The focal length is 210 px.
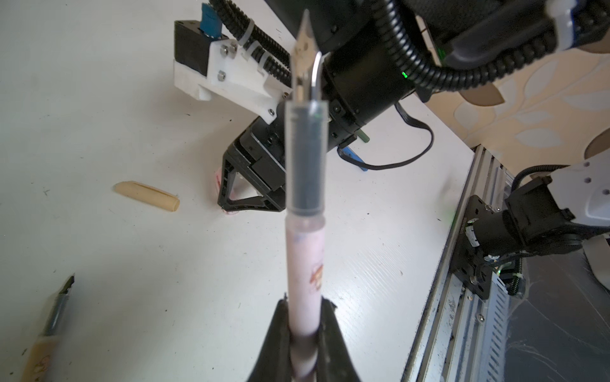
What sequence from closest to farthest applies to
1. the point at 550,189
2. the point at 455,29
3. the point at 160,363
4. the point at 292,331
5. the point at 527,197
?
the point at 292,331 → the point at 455,29 → the point at 160,363 → the point at 550,189 → the point at 527,197

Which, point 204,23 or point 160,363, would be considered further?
point 160,363

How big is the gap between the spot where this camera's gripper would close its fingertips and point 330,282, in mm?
181

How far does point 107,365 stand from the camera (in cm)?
16.8

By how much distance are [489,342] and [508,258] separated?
12.8 centimetres

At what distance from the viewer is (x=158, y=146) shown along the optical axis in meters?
0.257

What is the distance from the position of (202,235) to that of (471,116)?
68.4 centimetres

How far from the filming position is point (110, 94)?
263 mm

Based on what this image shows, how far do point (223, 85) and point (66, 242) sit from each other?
7.63 inches

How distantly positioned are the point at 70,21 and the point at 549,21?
0.484m

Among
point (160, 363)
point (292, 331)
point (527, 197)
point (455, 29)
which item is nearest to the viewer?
point (292, 331)

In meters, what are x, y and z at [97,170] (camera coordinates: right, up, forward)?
(-0.218, 0.020, 0.223)

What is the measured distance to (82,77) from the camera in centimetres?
25.9

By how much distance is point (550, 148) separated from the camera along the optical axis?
1.652 ft

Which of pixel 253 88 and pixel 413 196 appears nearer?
pixel 253 88

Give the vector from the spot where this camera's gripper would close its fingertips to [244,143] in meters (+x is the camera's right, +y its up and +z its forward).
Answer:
(-0.044, 0.084, 0.064)

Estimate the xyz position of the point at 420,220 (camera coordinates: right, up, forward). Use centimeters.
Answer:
(19.9, -4.8, 36.7)

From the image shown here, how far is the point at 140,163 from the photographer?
241 mm

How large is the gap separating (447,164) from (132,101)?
22.69 inches

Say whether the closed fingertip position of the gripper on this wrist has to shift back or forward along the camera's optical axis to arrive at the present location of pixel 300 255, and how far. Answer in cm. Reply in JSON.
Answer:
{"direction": "back", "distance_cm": 3.3}

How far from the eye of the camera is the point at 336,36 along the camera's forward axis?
115mm

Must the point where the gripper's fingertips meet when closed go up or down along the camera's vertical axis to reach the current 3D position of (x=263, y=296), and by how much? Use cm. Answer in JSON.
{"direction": "down", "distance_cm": 5.6}

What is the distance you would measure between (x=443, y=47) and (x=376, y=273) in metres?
0.257

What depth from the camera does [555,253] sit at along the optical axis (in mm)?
286

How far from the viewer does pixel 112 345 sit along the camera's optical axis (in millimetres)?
174

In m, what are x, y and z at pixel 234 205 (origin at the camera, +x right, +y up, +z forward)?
(-0.071, -0.014, 0.216)

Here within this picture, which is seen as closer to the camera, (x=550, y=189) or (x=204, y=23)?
(x=204, y=23)
